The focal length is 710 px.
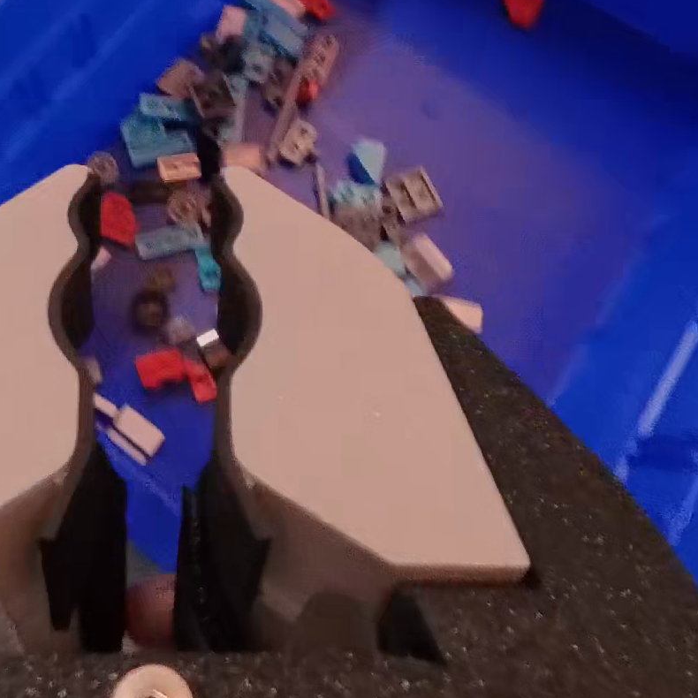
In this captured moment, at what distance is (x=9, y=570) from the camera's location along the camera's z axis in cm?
6.8

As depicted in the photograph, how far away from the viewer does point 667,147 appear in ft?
1.024

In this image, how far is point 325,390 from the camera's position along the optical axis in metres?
0.085

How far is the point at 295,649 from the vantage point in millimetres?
63

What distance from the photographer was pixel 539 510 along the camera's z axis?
0.079 m

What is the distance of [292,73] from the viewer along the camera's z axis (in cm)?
27.6
